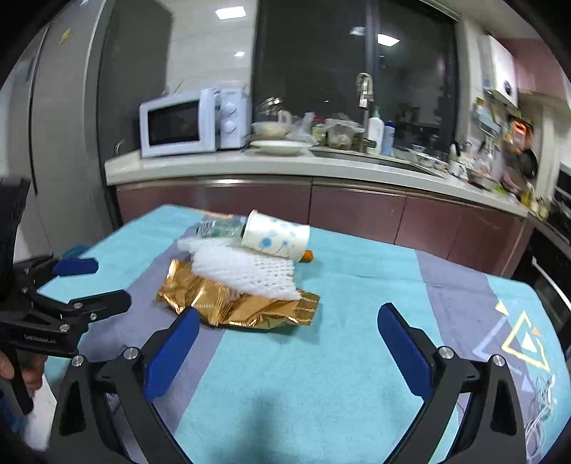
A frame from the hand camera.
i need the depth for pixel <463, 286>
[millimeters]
279 mm.
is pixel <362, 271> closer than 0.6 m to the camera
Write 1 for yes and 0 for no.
1
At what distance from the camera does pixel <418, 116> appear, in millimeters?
1126 mm.
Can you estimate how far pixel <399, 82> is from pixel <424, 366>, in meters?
1.617 m.
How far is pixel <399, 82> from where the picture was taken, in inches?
38.9 in.
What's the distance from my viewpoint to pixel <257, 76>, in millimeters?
959 mm.
